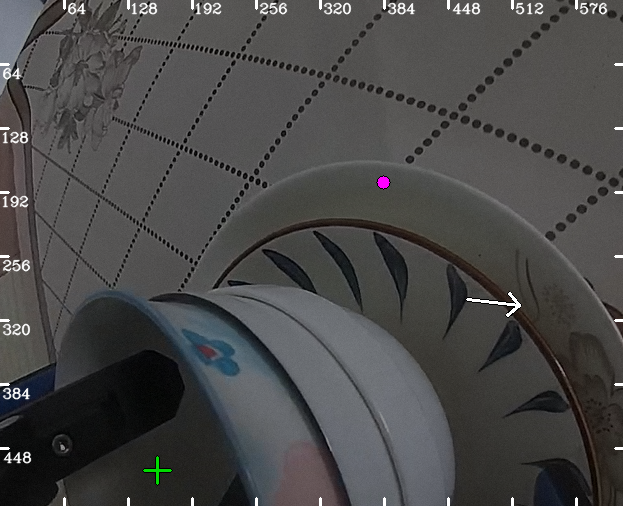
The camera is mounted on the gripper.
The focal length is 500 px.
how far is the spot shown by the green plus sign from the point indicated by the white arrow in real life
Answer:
12 cm
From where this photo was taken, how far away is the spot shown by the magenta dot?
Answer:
15 cm
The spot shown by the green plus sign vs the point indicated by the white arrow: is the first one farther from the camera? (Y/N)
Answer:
Y
